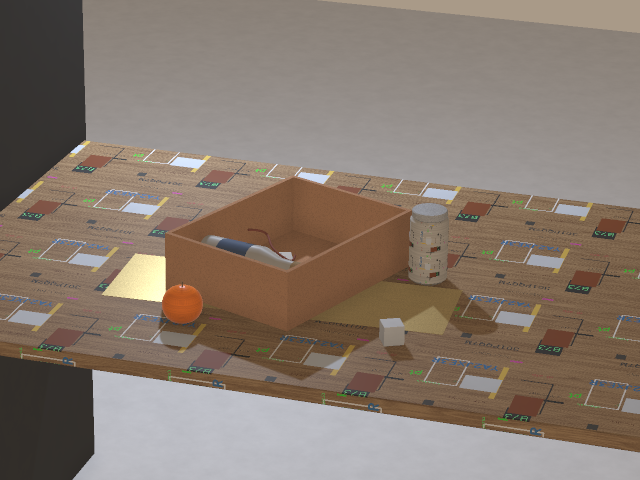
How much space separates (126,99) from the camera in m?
7.791

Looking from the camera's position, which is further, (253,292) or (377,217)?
(377,217)

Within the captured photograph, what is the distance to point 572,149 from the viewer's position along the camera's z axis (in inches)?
291.06

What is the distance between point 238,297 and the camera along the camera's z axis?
4.171 m

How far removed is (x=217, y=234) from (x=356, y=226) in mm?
294

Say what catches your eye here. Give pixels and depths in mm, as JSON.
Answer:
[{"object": "cube", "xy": [391, 332], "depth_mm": 4058}]

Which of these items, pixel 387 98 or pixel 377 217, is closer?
pixel 377 217

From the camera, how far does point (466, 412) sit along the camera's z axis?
383.2 cm

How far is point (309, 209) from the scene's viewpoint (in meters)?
4.523

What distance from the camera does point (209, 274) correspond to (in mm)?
4200

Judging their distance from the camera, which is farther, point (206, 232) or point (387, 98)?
point (387, 98)

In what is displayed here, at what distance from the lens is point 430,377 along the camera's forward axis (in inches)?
155.59

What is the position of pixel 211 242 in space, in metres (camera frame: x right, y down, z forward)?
(-0.211, 0.005, 4.283)

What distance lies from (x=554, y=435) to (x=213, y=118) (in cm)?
397.4

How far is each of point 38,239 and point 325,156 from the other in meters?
2.861

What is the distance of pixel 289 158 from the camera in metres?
7.273

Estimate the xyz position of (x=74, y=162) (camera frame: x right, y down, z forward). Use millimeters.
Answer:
(-548, -173, 4920)

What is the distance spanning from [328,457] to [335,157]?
2074 millimetres
